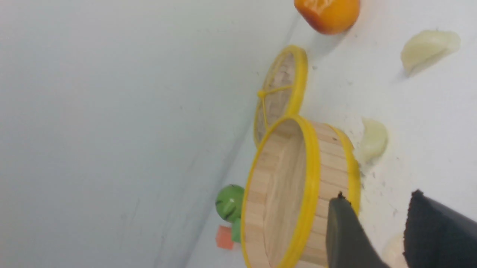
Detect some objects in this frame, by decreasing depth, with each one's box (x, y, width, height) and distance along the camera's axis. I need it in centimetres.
1. red block: [216, 226, 18, 24], 77.2 cm
2. green toy: [215, 185, 29, 38], 68.9 cm
3. green toy: [231, 219, 10, 24], 68.8 cm
4. bamboo steamer lid: [254, 45, 54, 102], 63.9 cm
5. bamboo steamer basket: [241, 115, 119, 153], 48.5 cm
6. garlic clove: [354, 118, 34, 47], 36.1 cm
7. garlic clove: [401, 30, 60, 46], 32.0 cm

